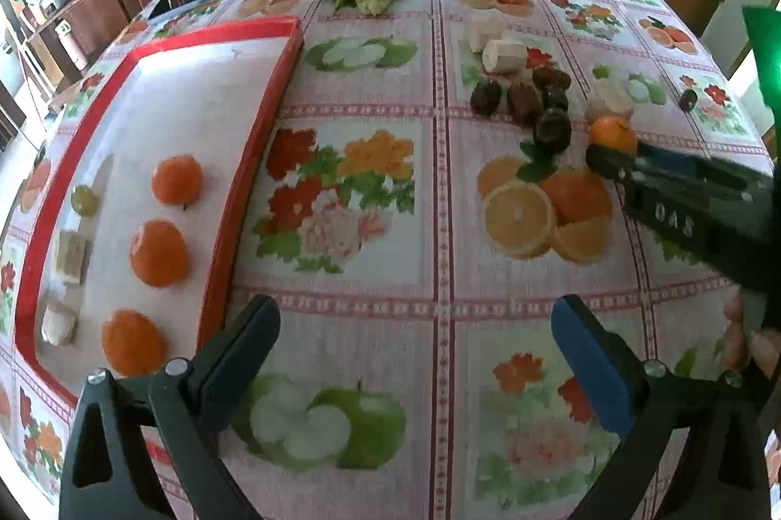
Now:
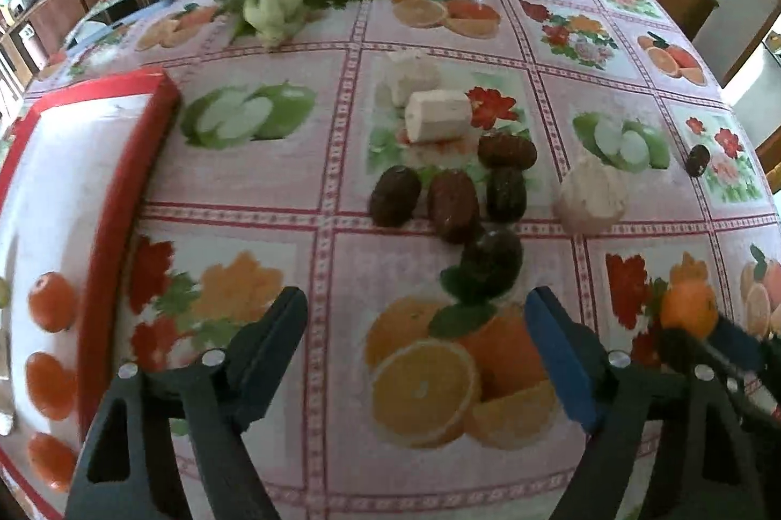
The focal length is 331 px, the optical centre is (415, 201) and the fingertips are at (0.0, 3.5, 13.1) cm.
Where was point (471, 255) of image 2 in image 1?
[541, 125]
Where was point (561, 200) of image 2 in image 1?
[589, 106]
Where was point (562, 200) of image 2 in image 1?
[589, 106]
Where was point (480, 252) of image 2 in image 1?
[547, 122]
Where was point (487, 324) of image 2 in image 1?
[553, 175]
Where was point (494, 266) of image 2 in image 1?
[557, 131]
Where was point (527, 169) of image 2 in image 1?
[566, 89]
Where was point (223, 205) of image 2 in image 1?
[358, 104]
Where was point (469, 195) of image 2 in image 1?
[534, 97]
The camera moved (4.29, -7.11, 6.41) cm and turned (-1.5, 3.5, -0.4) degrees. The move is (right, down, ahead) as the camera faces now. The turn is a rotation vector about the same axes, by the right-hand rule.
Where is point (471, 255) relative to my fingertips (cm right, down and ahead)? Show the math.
In image 1: (541, 125)
Lens distortion: small
Without the rotation = (541, 125) rotated by (1.5, -3.5, 0.4) degrees = (520, 118)
Parallax in y = 118 − 255 = -137 px
Pixels from centre = 118 − 201 = -83 px
Depth = (focal length × move down − pixels from centre × move ahead) ÷ parallax = (331 × (-7.11) − (-83) × 6.41) ÷ (-137) = (-2353.41 − (-532.03)) ÷ (-137) = -1821.38 ÷ (-137) = 13.3 cm
Right of the camera = (x − centre x) × depth ÷ focal length = (471 − 415) × 13.3 ÷ 331 = 2.3 cm
Down from the camera = (y − centre y) × depth ÷ focal length = (255 − 201) × 13.3 ÷ 331 = 2.2 cm
From the fingertips = (right, down, depth) − fingertips = (2.3, 2.2, 13.3) − (0.0, 3.5, 13.1) = (2.3, -1.3, 0.2) cm
Between the fingers? maybe
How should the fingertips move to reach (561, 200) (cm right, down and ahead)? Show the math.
In image 1: (589, 106)
Lens distortion: too large to triangulate
Depth by eye ≈ 14.2 cm
Right of the camera ≈ 6.8 cm
Down from the camera ≈ 0.0 cm
From the fingertips = (right, down, depth) − fingertips = (6.8, 0.0, 14.2) − (0.0, 3.5, 13.1) = (6.8, -3.5, 1.1) cm
Between the fingers? no
